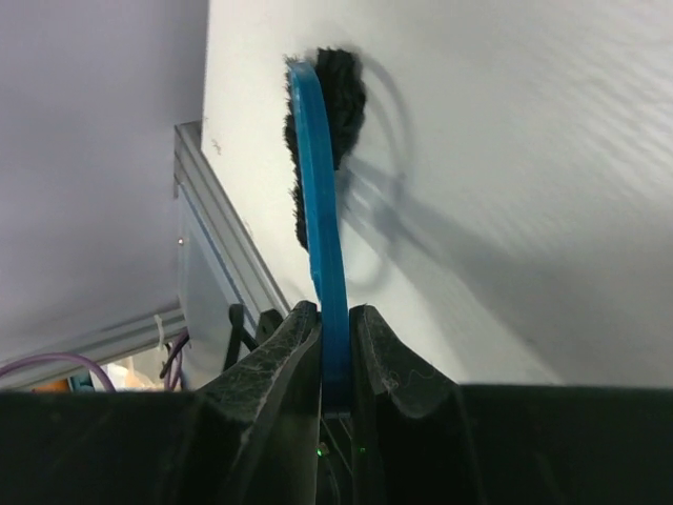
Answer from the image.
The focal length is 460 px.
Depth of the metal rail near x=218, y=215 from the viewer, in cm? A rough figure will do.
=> 36cm
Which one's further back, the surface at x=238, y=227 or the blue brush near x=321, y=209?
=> the surface at x=238, y=227
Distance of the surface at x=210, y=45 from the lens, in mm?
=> 287mm
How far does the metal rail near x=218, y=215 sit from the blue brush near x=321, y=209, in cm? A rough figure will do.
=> 25cm
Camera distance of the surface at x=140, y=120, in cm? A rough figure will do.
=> 38cm
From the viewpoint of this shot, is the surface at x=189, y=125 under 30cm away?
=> no
